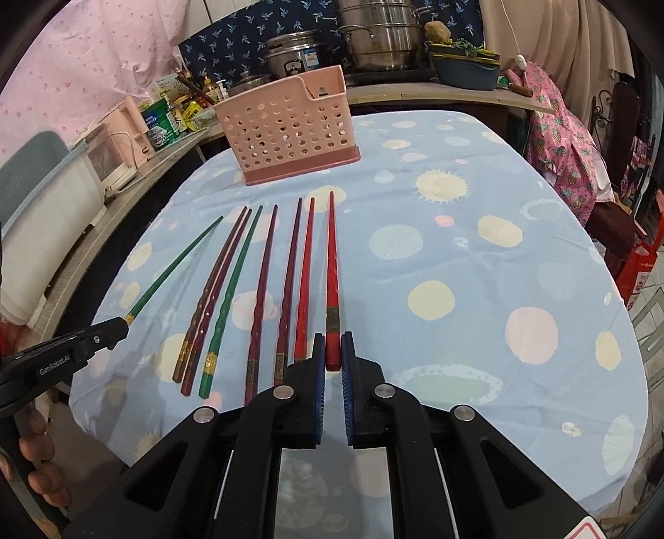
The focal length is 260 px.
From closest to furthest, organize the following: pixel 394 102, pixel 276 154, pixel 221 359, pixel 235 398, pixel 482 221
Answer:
1. pixel 235 398
2. pixel 221 359
3. pixel 482 221
4. pixel 276 154
5. pixel 394 102

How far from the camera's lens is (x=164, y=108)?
633 mm

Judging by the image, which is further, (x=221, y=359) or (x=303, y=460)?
(x=221, y=359)

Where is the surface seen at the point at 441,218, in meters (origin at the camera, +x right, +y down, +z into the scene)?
(0.106, -0.059, 0.233)

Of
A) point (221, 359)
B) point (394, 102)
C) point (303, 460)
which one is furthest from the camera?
point (394, 102)

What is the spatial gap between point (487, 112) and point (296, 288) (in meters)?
0.81

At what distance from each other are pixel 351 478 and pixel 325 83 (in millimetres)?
447

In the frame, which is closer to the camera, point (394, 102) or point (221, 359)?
point (221, 359)

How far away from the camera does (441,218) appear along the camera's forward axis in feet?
0.77

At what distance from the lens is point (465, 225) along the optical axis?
22.0 cm

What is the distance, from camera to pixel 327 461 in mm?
126

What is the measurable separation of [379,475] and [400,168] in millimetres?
329

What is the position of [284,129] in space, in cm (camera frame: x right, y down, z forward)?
(-6.9, -20.6, 31.0)

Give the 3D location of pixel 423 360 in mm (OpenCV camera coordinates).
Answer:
(58, 53, 156)

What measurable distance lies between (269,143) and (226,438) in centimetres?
36.1

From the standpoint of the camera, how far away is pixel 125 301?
0.27m

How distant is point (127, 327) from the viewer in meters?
0.16

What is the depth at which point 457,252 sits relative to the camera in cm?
20.3

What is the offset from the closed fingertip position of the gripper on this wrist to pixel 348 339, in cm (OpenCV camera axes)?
(0.6, -0.9, -1.4)

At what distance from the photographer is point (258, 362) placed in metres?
0.18

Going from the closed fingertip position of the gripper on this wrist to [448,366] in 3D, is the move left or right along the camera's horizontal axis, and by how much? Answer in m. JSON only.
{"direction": "right", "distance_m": 0.073}

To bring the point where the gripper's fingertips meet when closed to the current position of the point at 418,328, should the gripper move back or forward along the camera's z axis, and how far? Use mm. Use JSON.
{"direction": "forward", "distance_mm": 41}

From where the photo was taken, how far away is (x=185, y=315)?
0.23 metres

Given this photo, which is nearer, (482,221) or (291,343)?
(291,343)

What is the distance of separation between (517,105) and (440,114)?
0.30 meters

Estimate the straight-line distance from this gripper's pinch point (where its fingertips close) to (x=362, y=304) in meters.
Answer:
0.07

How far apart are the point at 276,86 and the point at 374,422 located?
0.35 meters
